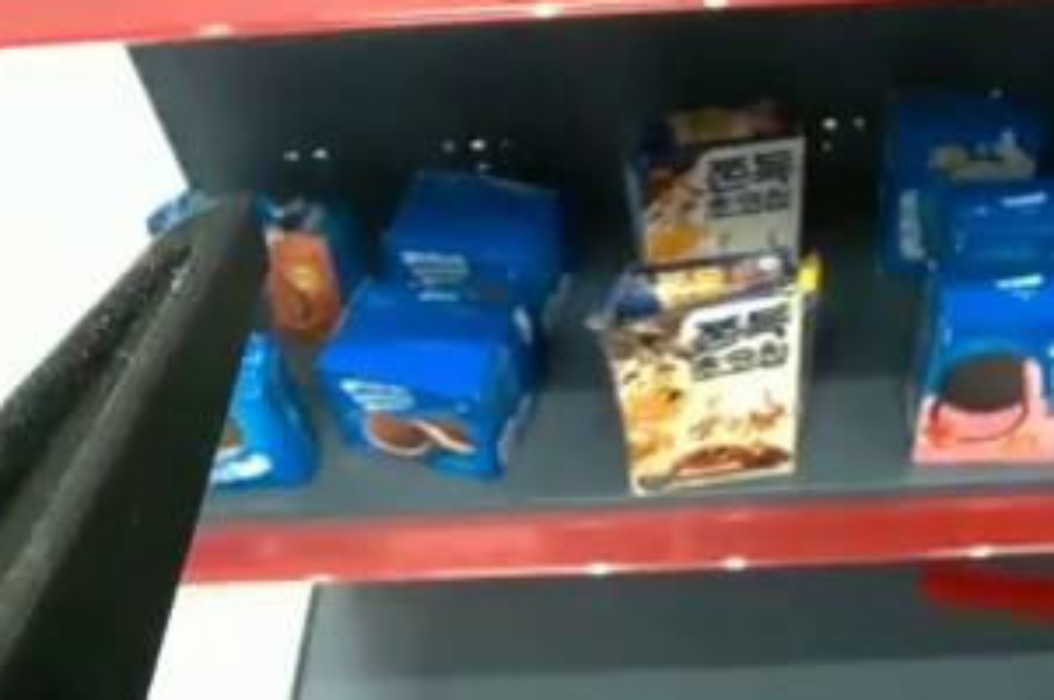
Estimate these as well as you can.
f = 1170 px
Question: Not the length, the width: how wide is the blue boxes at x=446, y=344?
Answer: Around 13.2 cm

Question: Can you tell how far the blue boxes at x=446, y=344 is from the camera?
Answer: Around 71.1 cm

